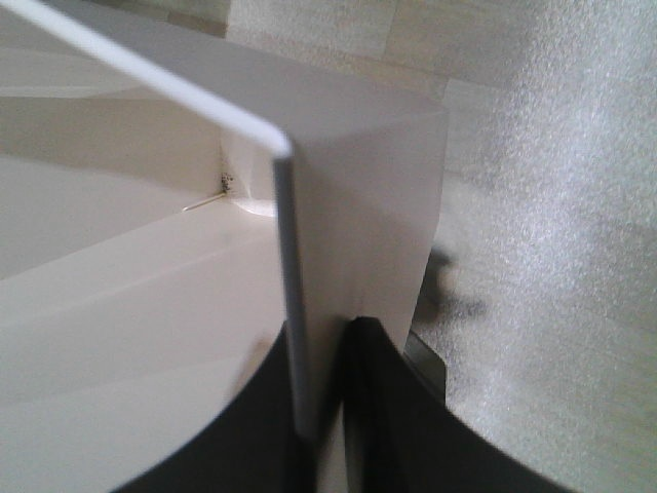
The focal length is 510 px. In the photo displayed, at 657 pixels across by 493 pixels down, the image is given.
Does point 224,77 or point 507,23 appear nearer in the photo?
point 224,77

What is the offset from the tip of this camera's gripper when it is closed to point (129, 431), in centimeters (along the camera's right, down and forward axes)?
(-9.9, 7.0, 13.3)

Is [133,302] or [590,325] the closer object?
[133,302]

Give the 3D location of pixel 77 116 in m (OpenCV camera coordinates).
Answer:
(-0.174, -0.078, 0.354)

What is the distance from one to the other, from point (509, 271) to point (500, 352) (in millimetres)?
121

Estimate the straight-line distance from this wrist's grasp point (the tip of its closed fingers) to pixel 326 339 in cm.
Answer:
1.7

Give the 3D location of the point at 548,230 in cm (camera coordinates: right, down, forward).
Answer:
(30.4, 0.1, 71.4)

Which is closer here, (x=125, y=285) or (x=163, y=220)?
(x=125, y=285)

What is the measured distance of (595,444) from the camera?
0.71m

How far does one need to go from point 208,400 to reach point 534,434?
24.98 inches

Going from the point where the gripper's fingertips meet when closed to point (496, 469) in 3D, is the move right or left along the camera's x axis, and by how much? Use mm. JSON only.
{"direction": "right", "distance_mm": 20}

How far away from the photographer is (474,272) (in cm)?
75.3

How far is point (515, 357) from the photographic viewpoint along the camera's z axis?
0.74 metres

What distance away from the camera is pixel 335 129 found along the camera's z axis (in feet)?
0.31

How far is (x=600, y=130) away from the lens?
68.4cm

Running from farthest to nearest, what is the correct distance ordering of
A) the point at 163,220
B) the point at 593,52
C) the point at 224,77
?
1. the point at 593,52
2. the point at 163,220
3. the point at 224,77

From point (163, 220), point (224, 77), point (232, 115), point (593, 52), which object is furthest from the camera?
point (593, 52)

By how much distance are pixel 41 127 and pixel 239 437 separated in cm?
35.4

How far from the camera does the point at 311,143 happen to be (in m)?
0.08

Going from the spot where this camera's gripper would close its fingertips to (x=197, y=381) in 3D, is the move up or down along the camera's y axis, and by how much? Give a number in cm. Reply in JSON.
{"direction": "down", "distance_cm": 5.6}

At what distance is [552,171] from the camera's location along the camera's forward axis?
707 millimetres

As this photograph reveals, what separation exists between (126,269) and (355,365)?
0.35 m

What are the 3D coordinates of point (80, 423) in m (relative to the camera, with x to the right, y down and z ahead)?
(-0.125, 0.097, 0.257)

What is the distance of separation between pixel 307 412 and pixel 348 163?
0.05m

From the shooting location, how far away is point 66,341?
0.32 metres

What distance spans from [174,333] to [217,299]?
35 mm

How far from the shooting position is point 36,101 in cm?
33.4
